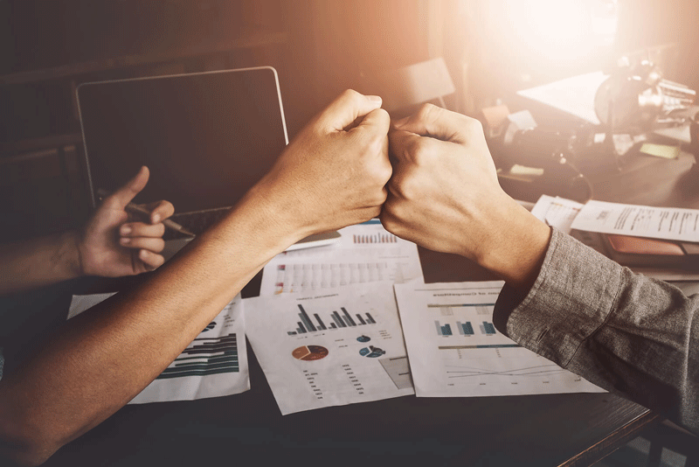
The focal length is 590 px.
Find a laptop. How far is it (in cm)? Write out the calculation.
Pixel: (187, 140)
Endpoints: (82, 129), (281, 150)
Span in the image = √((281 − 82)² + (150 − 129)²) = 200 px
Physical span ≈ 29.9 cm
Depth = focal length × physical span ÷ span in the image = 590 × 29.9 ÷ 200 = 88.2 cm
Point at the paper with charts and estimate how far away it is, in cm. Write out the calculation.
Pixel: (471, 345)
Endpoints: (396, 296), (602, 391)
Span in the image = √((602 − 396)² + (391 − 296)²) = 227 px
Physical span ≈ 24.4 cm
Depth = focal length × physical span ÷ span in the image = 590 × 24.4 ÷ 227 = 63.4 cm
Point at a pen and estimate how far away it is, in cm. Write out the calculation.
Pixel: (148, 213)
Endpoints: (97, 191), (196, 235)
Span in the image = √((196 − 97)² + (235 − 191)²) = 108 px
Physical span ≈ 14.8 cm
Depth = focal length × physical span ÷ span in the image = 590 × 14.8 ÷ 108 = 80.9 cm
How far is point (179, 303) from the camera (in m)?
0.533
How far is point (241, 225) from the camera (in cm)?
54.9
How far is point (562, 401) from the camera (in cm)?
58.3
